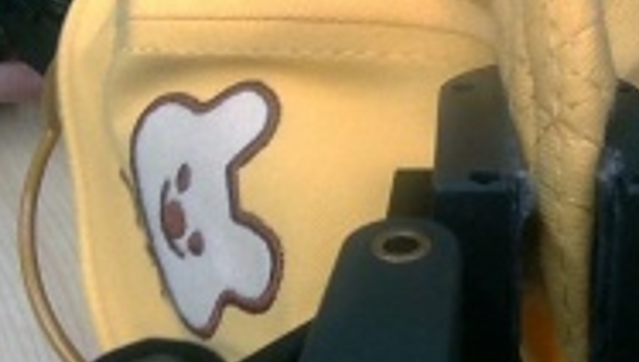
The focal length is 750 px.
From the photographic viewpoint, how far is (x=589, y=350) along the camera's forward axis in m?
0.084

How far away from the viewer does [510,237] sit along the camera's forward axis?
0.077 meters

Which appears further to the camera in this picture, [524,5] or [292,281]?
[292,281]

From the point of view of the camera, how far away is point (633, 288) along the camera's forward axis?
0.076 m

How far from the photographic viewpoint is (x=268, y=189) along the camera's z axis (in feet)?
0.443

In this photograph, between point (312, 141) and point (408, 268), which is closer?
point (408, 268)

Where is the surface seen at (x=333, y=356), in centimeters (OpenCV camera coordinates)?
(0.1, 1.3, 6.0)

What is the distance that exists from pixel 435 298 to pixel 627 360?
1.14 inches

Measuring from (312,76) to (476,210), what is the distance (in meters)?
0.061

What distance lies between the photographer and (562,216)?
3.38 inches

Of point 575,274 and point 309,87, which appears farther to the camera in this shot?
point 309,87

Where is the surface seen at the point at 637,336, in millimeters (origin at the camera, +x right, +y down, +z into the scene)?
(34, 17, 78)

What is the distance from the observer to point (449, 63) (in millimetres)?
120

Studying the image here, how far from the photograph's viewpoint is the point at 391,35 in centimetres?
12.2

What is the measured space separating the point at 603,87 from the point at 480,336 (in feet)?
0.108

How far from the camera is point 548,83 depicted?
0.087 meters

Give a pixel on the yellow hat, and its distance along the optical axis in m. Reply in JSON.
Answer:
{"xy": [422, 11], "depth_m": 0.119}
